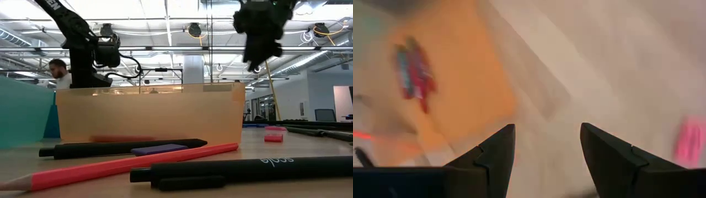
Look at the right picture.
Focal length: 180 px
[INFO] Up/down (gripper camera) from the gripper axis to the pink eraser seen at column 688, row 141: down
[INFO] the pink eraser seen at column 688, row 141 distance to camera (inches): 8.1
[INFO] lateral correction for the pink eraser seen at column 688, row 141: right
